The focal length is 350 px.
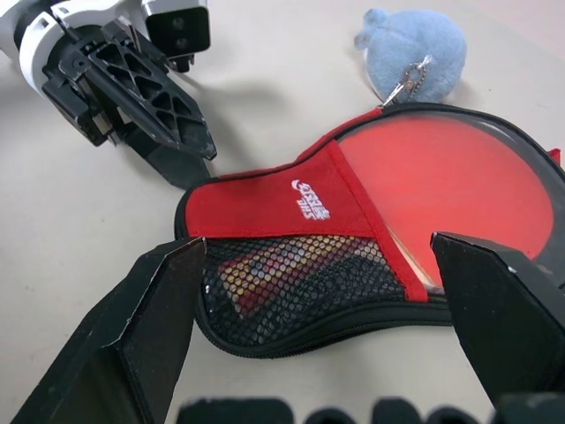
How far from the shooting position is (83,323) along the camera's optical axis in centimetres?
6.1

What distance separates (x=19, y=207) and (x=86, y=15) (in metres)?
0.121

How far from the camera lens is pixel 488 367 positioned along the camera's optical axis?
74mm

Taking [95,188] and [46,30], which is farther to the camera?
[95,188]

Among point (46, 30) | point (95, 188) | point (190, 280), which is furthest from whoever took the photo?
point (95, 188)

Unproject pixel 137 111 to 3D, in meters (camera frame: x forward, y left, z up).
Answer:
(0.154, 0.063, 0.044)

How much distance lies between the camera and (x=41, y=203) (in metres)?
0.214

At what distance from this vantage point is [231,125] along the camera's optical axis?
260 mm

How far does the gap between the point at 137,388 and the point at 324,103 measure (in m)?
0.255

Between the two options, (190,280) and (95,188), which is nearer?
(190,280)

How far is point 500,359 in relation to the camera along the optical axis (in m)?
0.071

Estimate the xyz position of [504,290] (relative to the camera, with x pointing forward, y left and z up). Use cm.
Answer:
(6.9, -4.5, -1.6)

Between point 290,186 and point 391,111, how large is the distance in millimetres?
103

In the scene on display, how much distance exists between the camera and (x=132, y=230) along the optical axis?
0.208 meters

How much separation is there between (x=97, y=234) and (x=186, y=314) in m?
0.149

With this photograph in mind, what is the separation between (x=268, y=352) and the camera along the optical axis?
0.157m

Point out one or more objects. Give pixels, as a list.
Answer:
- mesh [282, 274]

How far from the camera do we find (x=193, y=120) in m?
0.161
